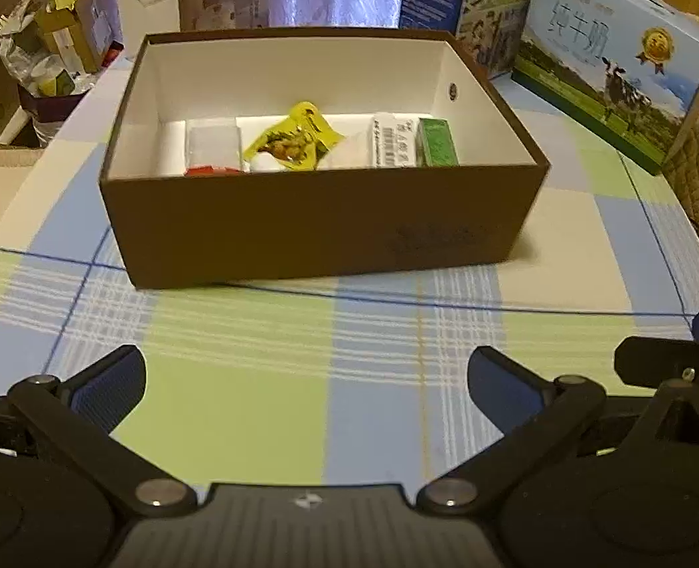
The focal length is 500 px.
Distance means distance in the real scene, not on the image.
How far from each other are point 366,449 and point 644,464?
283 mm

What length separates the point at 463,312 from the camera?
415mm

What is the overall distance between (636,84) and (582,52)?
0.09m

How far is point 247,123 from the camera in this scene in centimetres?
54.0

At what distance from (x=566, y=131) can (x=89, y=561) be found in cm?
70.1

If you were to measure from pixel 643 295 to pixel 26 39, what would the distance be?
1269mm

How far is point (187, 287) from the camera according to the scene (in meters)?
0.40

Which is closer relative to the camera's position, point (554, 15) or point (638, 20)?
point (638, 20)

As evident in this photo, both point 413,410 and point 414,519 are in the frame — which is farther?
point 413,410

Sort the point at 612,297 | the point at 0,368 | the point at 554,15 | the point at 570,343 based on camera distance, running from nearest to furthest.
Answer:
the point at 0,368 < the point at 570,343 < the point at 612,297 < the point at 554,15

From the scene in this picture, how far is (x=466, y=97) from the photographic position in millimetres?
486

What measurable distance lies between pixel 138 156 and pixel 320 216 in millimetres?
193

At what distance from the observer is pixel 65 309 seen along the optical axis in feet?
1.20

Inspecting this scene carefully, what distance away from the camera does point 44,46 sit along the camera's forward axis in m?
0.92

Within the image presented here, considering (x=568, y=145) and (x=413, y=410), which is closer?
(x=413, y=410)

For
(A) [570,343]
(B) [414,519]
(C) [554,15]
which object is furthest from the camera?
(C) [554,15]

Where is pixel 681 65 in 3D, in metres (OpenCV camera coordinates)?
(0.418, -0.251, 0.465)

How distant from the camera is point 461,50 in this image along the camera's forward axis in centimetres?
48.0

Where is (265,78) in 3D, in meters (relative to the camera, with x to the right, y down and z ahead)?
(-0.091, -0.227, 0.508)

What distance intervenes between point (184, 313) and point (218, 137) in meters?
0.23

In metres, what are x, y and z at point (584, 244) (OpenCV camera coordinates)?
(0.249, -0.036, 0.482)

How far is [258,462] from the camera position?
0.32 meters

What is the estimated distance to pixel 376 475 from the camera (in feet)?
1.05
